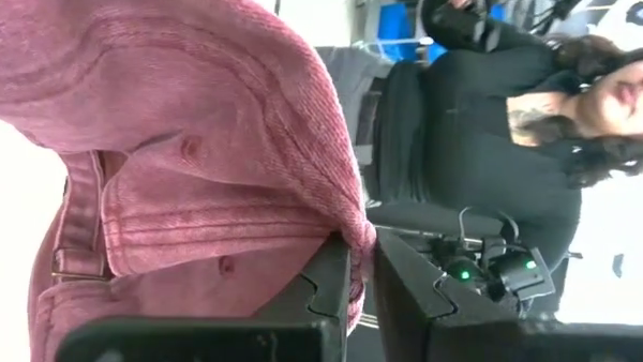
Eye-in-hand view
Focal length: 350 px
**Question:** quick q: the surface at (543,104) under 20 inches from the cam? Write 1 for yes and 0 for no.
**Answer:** 0

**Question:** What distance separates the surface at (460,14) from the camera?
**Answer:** It's 669 millimetres away.

